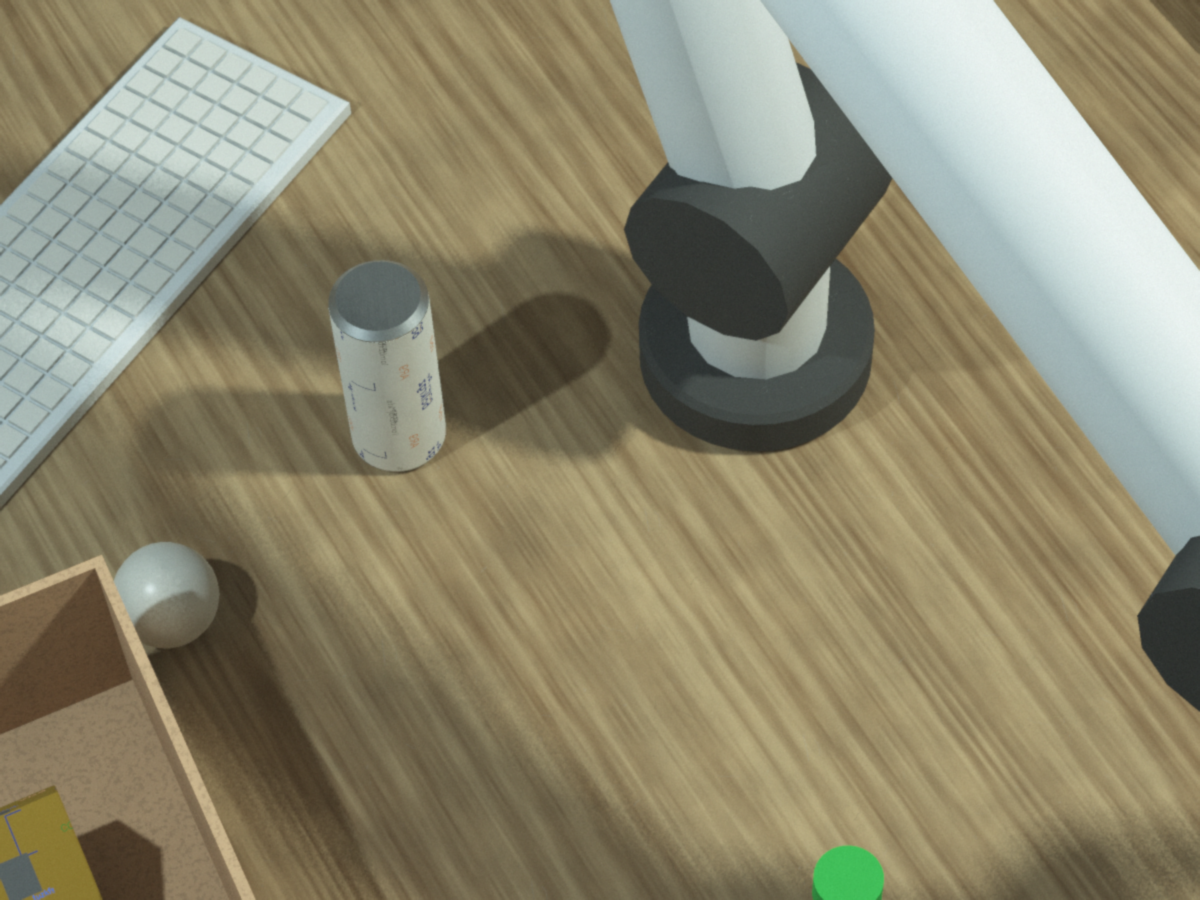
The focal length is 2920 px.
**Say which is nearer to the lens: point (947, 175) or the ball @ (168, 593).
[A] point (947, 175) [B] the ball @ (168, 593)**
A

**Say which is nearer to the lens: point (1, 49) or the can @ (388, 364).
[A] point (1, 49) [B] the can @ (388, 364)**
B

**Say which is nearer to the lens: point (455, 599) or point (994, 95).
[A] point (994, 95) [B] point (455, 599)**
A

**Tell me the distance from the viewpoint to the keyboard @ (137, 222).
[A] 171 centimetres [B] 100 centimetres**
A

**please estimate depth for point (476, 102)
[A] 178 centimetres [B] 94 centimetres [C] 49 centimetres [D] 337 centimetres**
A

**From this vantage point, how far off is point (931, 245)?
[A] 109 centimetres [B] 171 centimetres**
B

